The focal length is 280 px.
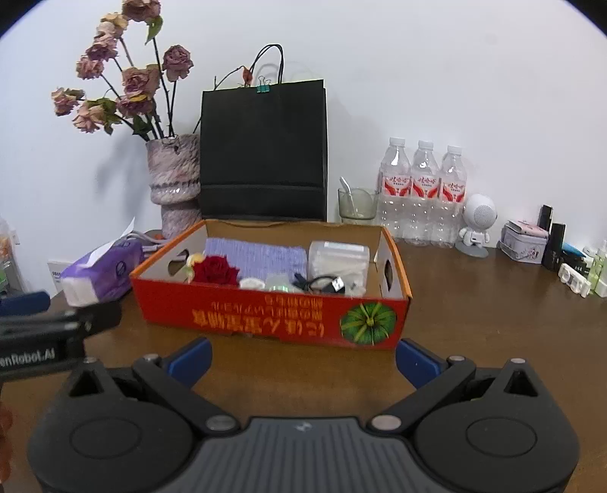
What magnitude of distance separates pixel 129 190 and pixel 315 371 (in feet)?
2.42

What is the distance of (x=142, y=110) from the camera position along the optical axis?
0.40 metres

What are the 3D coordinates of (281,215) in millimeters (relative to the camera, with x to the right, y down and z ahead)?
(-44, -110, 527)

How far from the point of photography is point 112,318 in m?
0.15

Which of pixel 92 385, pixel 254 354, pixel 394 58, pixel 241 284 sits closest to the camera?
pixel 92 385

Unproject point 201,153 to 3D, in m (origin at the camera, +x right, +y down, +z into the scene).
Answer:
(-0.203, -0.237, 0.494)

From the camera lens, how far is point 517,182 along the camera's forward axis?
0.51 meters

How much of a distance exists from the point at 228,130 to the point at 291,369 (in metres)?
0.44

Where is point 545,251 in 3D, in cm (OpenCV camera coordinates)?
(57.8, -5.2, 49.1)

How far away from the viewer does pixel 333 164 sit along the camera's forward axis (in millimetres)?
575

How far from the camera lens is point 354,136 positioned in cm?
54.0

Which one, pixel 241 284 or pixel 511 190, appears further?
pixel 511 190

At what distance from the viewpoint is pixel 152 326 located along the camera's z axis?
326mm

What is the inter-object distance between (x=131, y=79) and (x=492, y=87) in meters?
0.73

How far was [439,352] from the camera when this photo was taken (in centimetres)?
28.7

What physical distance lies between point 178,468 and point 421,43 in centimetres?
69.8

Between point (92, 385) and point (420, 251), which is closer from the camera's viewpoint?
point (92, 385)

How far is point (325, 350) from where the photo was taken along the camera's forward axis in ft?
0.98

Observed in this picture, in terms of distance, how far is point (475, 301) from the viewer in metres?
0.38

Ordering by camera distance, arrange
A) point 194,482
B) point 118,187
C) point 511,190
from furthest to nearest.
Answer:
1. point 118,187
2. point 511,190
3. point 194,482

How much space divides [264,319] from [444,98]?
56.8 cm

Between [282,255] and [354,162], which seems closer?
[282,255]

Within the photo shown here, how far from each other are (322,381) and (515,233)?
56.5cm
